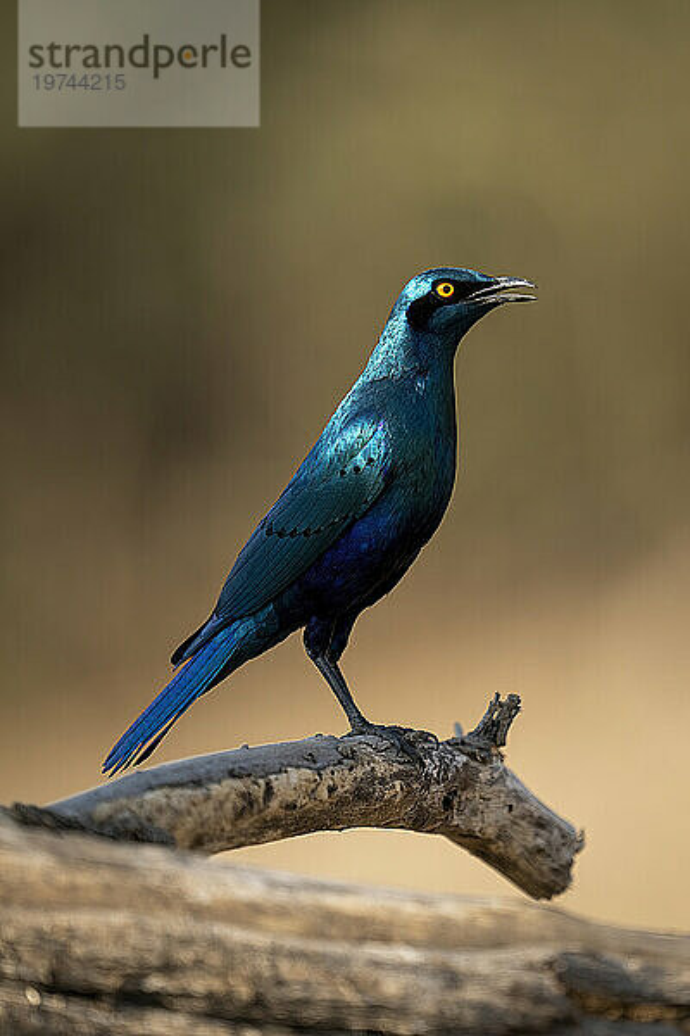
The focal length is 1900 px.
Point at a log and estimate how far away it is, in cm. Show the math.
Pixel: (338, 798)
Edges: (12, 808), (582, 840)
Span in pixels = sqrt((582 - 12)^2 + (840 - 808)^2) = 571 px
True span: about 19.0 cm
Distance from the camera = focal length * true span / span in pixels = 1900 * 19.0 / 571 = 63.2 cm
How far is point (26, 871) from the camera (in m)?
0.498
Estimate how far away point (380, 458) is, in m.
0.671
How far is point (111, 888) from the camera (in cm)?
49.9
